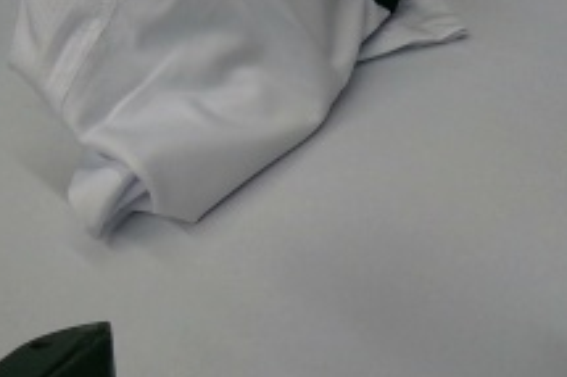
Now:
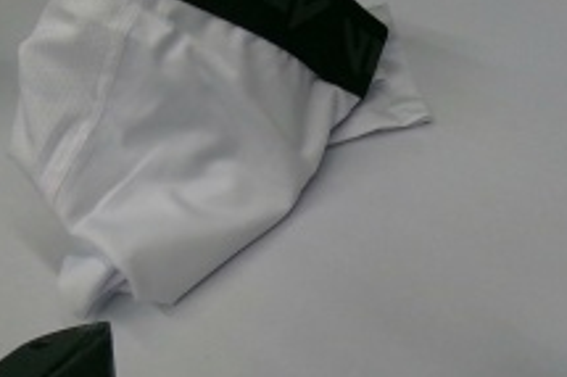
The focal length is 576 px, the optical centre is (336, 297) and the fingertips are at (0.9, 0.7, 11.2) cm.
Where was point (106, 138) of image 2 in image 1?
[119, 38]
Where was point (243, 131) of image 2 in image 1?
[269, 33]
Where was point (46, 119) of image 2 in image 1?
[51, 16]
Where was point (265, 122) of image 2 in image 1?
[293, 23]
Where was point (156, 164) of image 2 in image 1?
[175, 69]
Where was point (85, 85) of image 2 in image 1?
out of view
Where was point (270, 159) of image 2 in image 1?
[298, 66]
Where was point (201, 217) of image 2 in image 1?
[226, 126]
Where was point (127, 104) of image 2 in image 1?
out of view
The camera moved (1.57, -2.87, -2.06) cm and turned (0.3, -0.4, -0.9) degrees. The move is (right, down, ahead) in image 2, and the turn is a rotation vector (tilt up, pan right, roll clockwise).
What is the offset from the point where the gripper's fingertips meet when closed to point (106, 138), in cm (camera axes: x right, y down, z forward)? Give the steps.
In image 1: (119, 38)
Lens distortion: small
With the camera's turn undone = (119, 38) rotated by (-0.3, 0.4, 0.9) degrees = (128, 39)
Disparity in y = 39 − 138 = -99 px
Pixels from centre = 39 − 297 = -258 px
Depth = (focal length × move down − pixels from centre × move ahead) ÷ disparity = (576 × (-2.87) − (-258) × (-2.06)) ÷ (-99) = (-1653.12 − 531.48) ÷ (-99) = -2184.6 ÷ (-99) = 22.1 cm
Right of the camera = (x − centre x) × depth ÷ focal length = (106 − 336) × 22.1 ÷ 576 = -8.8 cm
Down from the camera = (y − centre y) × depth ÷ focal length = (138 − 297) × 22.1 ÷ 576 = -6.1 cm
From the fingertips = (right, down, depth) − fingertips = (-8.8, -6.1, 22.1) − (0.9, 0.7, 11.2) = (-9.7, -6.8, 10.9) cm
Is that point where the fingertips would close? no
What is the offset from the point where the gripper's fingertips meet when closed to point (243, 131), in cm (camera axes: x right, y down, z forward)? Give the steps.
In image 1: (269, 33)
Lens distortion: small
With the camera's turn undone = (269, 33) rotated by (-0.3, 0.4, 0.9) degrees = (277, 36)
Disparity in y = 36 − 131 = -95 px
Pixels from centre = 36 − 297 = -261 px
Depth = (focal length × move down − pixels from centre × move ahead) ÷ disparity = (576 × (-2.87) − (-261) × (-2.06)) ÷ (-95) = (-1653.12 − 537.66) ÷ (-95) = -2190.78 ÷ (-95) = 23.1 cm
Right of the camera = (x − centre x) × depth ÷ focal length = (243 − 336) × 23.1 ÷ 576 = -3.7 cm
Down from the camera = (y − centre y) × depth ÷ focal length = (131 − 297) × 23.1 ÷ 576 = -6.7 cm
From the fingertips = (right, down, depth) − fingertips = (-3.7, -6.7, 23.1) − (0.9, 0.7, 11.2) = (-4.6, -7.4, 11.9) cm
Is that point where the fingertips would close? no
